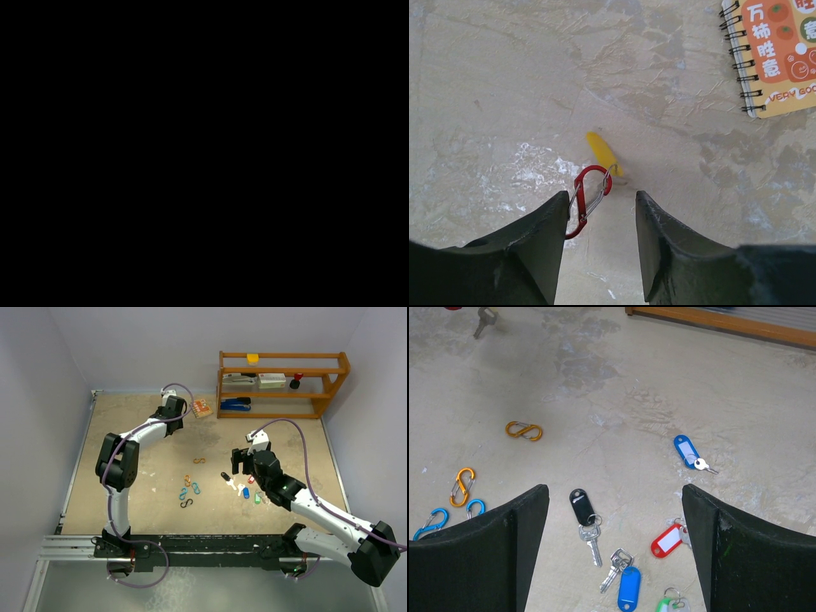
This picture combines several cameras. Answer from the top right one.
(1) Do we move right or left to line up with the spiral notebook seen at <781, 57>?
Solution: Right
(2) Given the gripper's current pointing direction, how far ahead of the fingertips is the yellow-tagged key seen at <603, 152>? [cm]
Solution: ~5.7 centimetres
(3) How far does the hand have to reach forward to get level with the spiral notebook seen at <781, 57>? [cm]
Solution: ~11.1 centimetres
